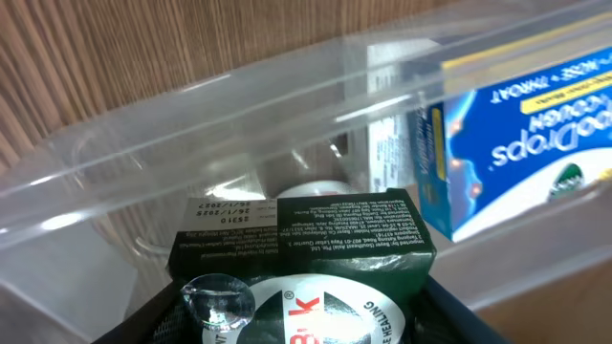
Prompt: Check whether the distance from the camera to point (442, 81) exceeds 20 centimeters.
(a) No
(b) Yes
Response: (a)

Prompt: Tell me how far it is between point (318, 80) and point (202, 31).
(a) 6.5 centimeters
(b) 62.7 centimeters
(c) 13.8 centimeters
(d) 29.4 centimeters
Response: (a)

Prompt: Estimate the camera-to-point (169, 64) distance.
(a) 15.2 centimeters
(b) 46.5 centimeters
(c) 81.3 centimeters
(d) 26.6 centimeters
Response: (a)

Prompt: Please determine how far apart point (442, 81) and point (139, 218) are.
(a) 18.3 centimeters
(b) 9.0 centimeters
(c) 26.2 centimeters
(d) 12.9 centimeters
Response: (a)

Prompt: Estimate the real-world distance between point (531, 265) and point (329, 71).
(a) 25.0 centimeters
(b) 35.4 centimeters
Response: (b)

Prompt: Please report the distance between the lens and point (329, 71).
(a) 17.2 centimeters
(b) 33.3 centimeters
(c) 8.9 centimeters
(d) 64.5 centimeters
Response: (a)

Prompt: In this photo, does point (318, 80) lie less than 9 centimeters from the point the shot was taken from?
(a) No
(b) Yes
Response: (a)

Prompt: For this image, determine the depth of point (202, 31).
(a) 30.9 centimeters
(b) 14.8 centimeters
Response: (b)

